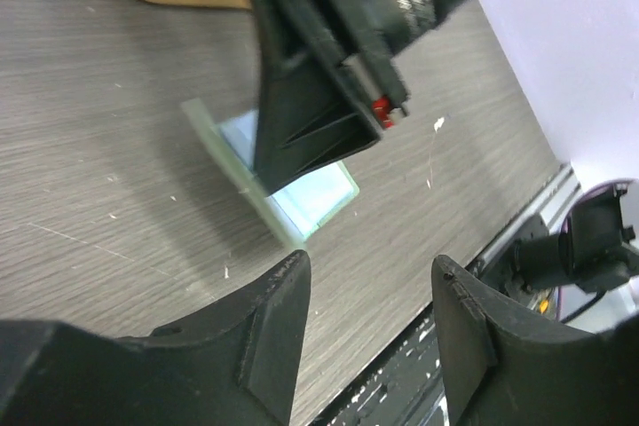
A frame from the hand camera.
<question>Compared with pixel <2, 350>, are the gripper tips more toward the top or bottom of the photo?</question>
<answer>top</answer>
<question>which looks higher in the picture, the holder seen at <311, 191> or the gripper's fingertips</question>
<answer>the holder seen at <311, 191></answer>
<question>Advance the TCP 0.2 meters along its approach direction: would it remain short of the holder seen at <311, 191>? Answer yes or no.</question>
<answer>no</answer>
